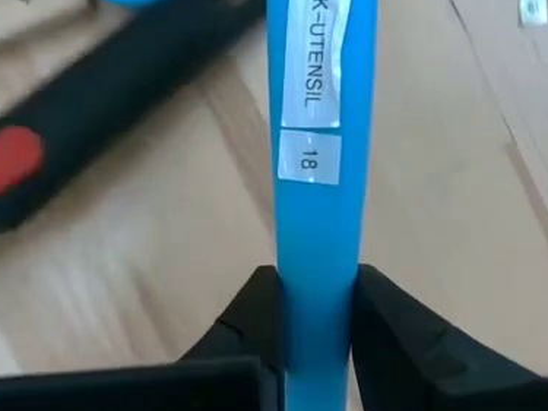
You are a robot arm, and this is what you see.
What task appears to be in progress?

Gripping a blue utensil

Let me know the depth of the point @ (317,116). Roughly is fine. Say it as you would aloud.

Eighty-seven millimetres

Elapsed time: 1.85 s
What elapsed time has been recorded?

1.85 s

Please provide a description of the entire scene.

A black gripper holds a long, flat blue object bearing white printed labels above a light wooden surface. To the left lies a black elongated object with a round red spot. Small portions of other items are visible along the upper edge of the view.

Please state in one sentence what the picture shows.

The picture shows a labelled blue utensil held between the black fingers of a gripper over a light wooden surface.

